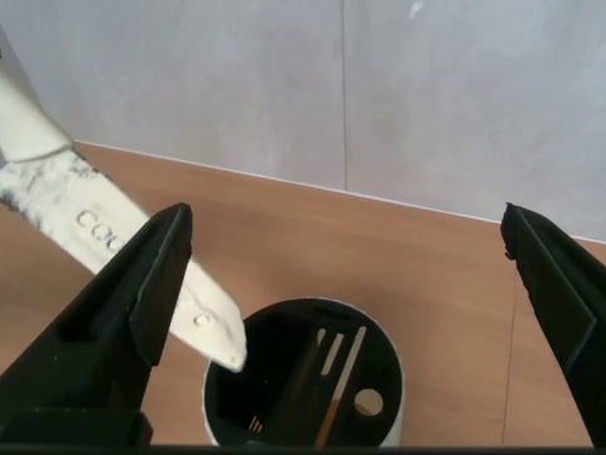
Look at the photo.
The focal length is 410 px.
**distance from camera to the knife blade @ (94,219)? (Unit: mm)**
205 mm.

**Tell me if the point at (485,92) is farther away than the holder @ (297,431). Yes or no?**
Yes.

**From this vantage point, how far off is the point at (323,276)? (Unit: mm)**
680 mm.

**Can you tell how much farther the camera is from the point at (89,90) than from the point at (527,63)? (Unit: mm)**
421 mm.

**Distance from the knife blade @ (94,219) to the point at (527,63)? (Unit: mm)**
564 mm.

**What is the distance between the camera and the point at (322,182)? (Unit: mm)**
823 mm.

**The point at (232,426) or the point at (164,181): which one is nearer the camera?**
The point at (232,426).

